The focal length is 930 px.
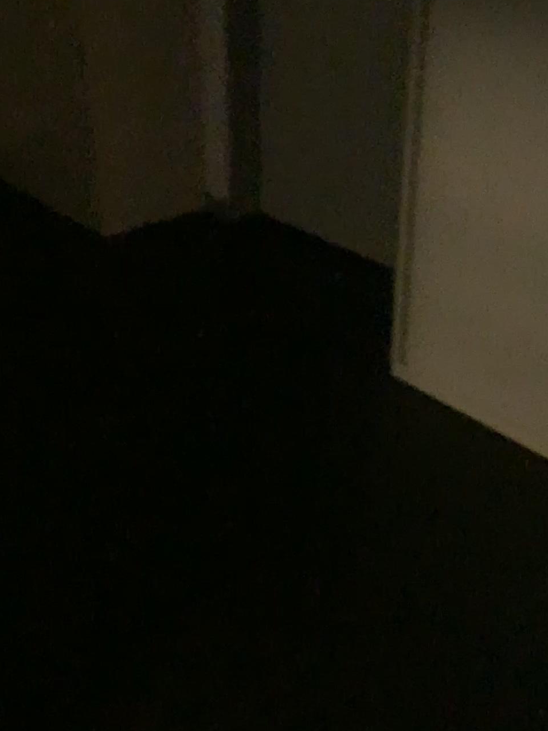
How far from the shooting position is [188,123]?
147 inches

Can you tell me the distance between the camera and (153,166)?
12.2 feet

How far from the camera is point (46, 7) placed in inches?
135

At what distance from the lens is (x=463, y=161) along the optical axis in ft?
7.46

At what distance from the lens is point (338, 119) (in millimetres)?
3340

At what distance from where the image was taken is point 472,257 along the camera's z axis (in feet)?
7.77

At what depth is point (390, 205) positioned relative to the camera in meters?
3.31

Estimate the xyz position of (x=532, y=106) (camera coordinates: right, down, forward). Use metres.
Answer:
(0.58, -0.58, 2.06)

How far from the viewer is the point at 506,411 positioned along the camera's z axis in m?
2.44

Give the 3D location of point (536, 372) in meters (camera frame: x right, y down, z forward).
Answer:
(0.66, 0.02, 2.32)

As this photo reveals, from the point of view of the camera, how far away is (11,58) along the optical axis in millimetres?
3784

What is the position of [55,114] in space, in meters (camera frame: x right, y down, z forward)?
(-0.88, -1.00, 3.65)
